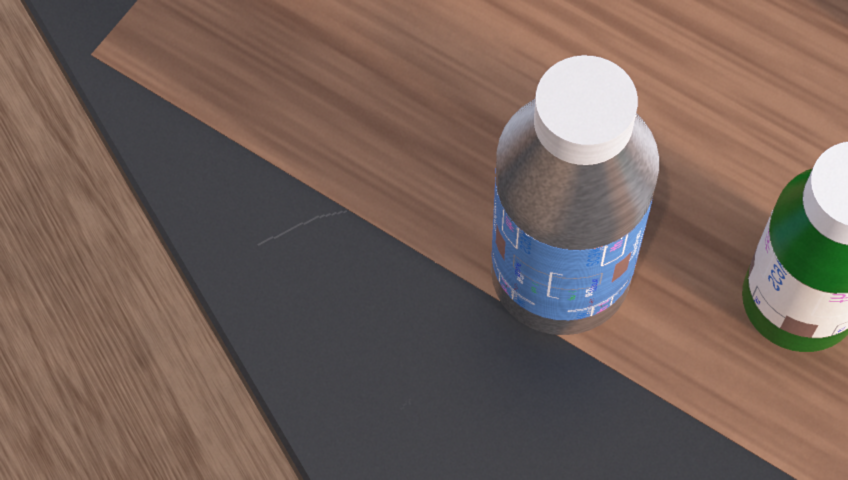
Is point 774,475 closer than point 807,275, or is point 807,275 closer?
point 807,275

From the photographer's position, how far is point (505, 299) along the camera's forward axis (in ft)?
1.872

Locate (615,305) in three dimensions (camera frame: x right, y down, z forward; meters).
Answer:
(0.069, 0.023, 0.567)

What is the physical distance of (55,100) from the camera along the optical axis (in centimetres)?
152.2

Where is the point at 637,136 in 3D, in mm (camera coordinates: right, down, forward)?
(66, -32, 487)

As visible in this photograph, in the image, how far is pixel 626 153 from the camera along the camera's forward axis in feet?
1.577

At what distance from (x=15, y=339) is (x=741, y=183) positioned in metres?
0.964

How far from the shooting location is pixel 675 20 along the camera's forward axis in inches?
24.66

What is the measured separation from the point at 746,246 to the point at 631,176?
116mm

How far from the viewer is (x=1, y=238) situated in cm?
146.3

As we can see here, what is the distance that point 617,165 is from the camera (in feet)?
1.574

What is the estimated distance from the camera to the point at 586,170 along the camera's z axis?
0.477 metres

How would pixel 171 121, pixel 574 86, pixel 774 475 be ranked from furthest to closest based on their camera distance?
pixel 171 121 → pixel 774 475 → pixel 574 86

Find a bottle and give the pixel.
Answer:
[572, 198]

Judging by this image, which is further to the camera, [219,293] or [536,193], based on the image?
[219,293]

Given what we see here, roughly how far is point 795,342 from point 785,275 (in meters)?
0.046

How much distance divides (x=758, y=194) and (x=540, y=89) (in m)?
0.157

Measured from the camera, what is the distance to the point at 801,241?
1.666ft
